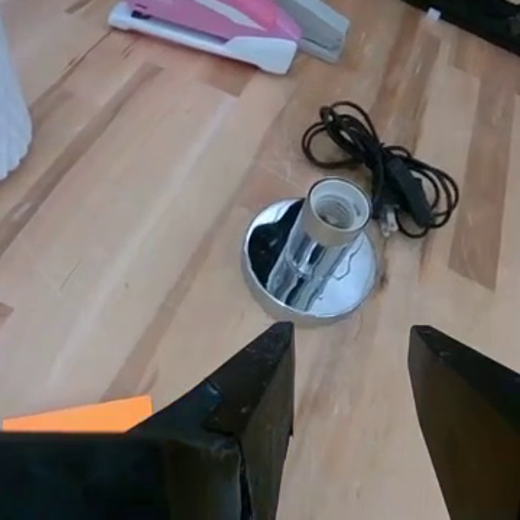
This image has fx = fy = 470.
gripper opening for the round silvery lamp fitting near (309, 253) = 9.5 cm
depth to the round silvery lamp fitting near (309, 253) = 30.1 cm
